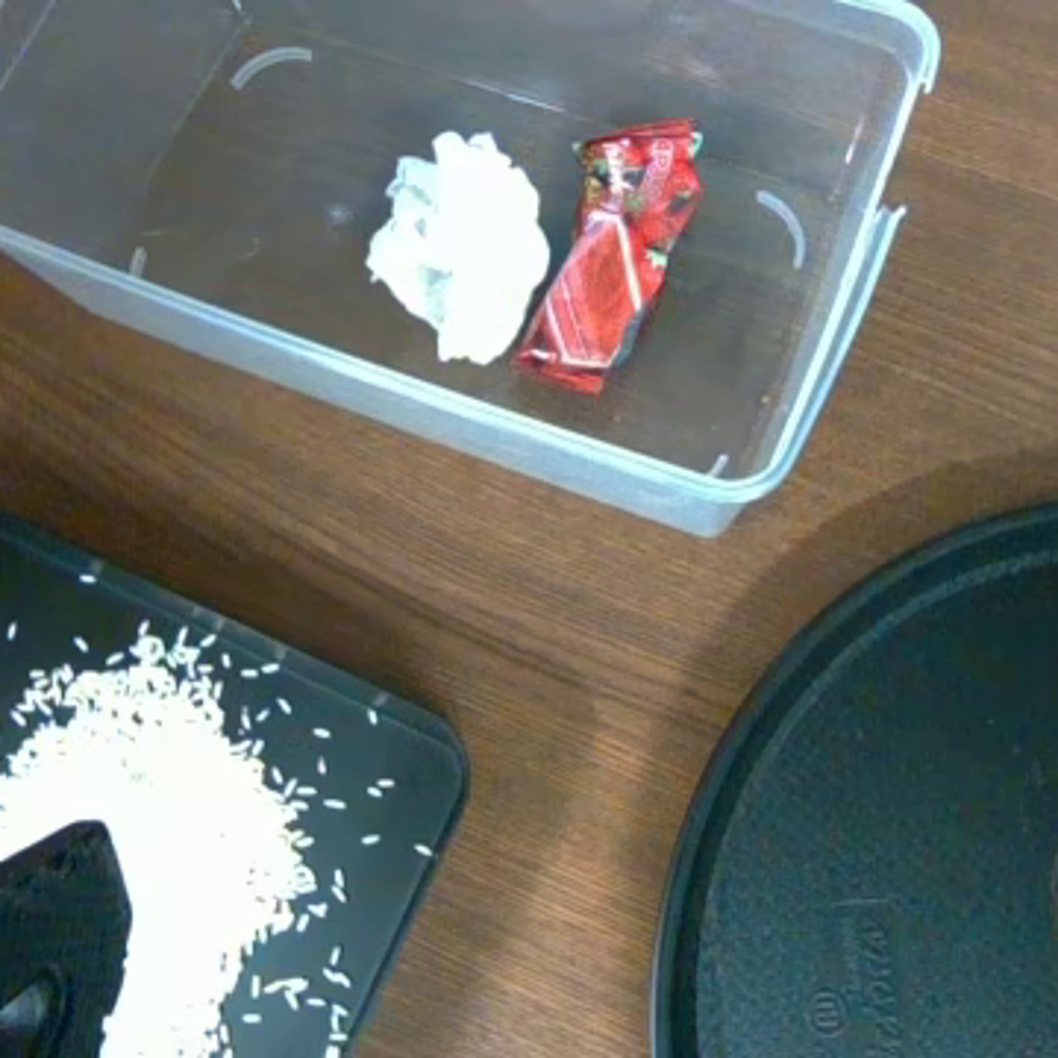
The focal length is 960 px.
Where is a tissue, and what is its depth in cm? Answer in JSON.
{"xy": [459, 245], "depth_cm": 36.8}
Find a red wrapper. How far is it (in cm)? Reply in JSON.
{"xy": [642, 189], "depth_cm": 38.1}
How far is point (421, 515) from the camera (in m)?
0.383
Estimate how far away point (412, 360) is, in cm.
39.8
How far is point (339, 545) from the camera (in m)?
0.381
